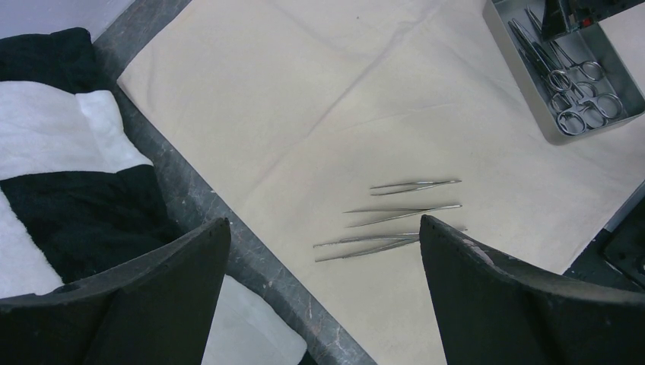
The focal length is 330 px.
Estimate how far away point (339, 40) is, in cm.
43.9
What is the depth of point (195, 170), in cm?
44.1
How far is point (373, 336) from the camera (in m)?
0.352
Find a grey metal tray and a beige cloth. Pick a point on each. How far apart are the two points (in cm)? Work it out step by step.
Grey metal tray: pixel (585, 45), depth ≈ 37.6 cm
Beige cloth: pixel (316, 99), depth ≈ 42.6 cm
Offset in the image plane ≈ 31.6 cm
Depth offset = 42.6 - 37.6 = 5.0 cm
Straight-line distance = √(offset in the image plane² + depth offset²) = √(31.6² + 5.0²) = 32.0 cm
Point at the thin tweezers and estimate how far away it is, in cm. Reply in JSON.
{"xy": [420, 185], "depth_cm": 37.7}
